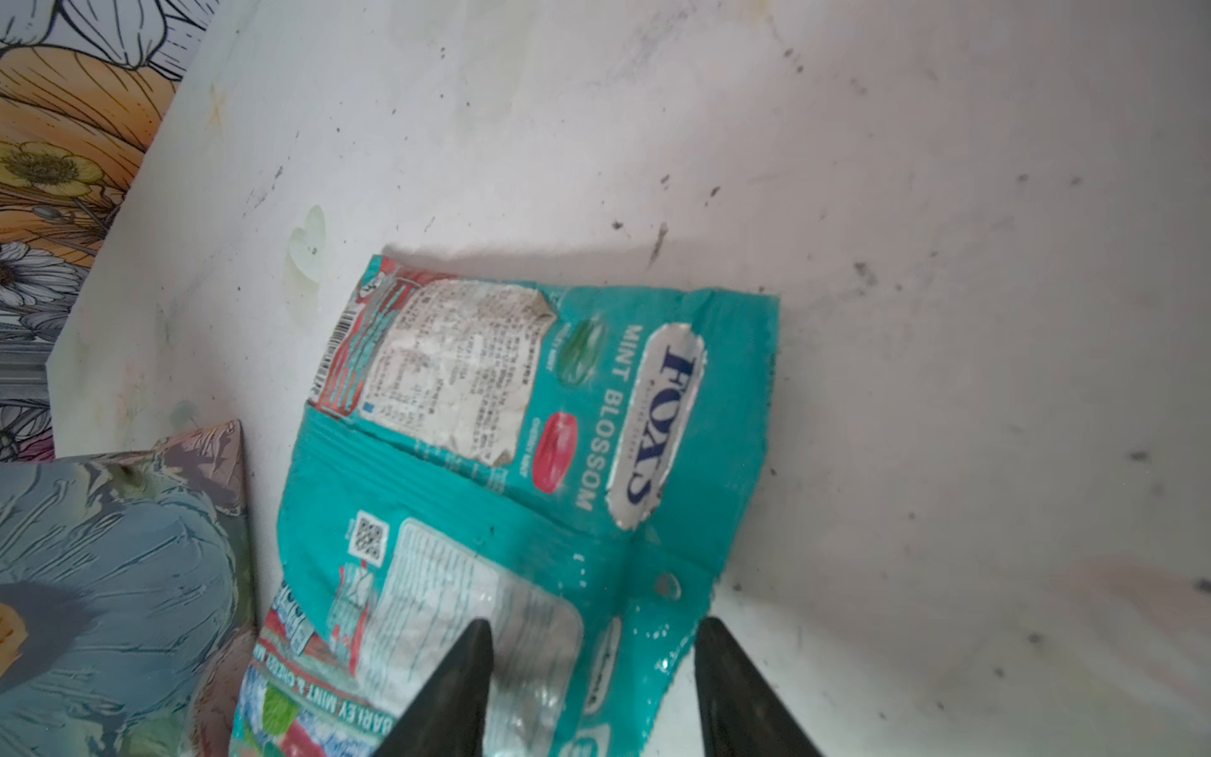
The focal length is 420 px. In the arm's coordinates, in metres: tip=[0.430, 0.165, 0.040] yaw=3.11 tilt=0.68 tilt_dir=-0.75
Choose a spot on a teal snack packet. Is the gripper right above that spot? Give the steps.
Teal snack packet: at (532, 443)
Spot straight below the gripper: (597, 637)
Offset right in the image ≈ -0.014 m
Offset up in the image ≈ 0.041 m
Image right, in the arm's axes = (cos(yaw), sin(yaw)) = (cos(3.11), sin(3.11)) = (-1.000, 0.032)
Image up, in the arm's axes = (-sin(yaw), cos(yaw)) = (-0.032, -1.000)
Move = offset right × image right + offset up × image up = -0.014 × (-1.000, 0.032) + 0.041 × (-0.032, -1.000) = (0.013, -0.041) m
Goal = tip + move = (0.430, 0.165) + (0.013, -0.041) = (0.443, 0.124) m
Distance to move = √(0.013² + (-0.041)²) = 0.043 m
Lined up (within 0.02 m)? 0.043 ≥ 0.02, so no
